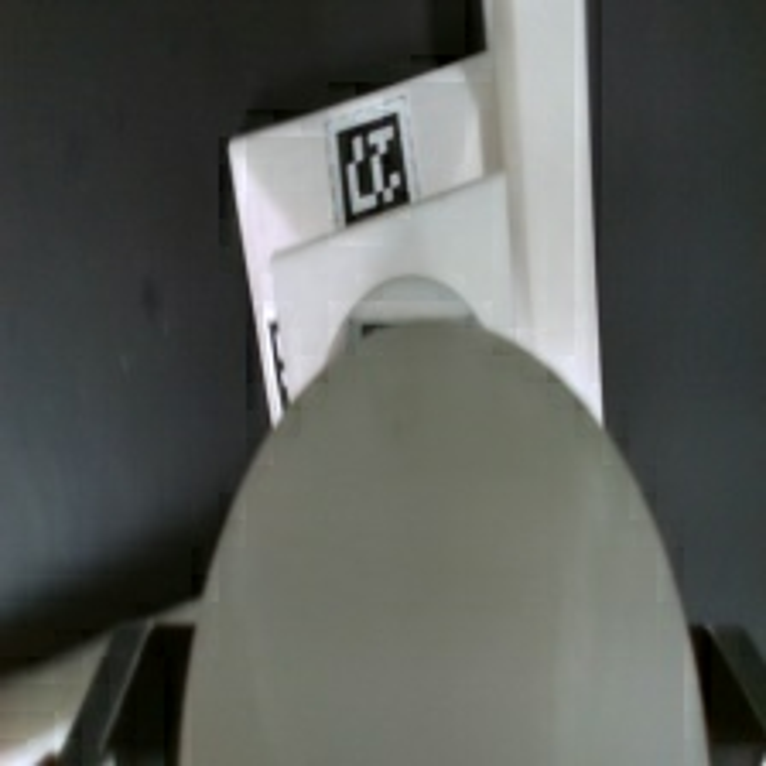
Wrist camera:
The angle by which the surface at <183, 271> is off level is 0 deg.
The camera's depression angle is 72 deg.
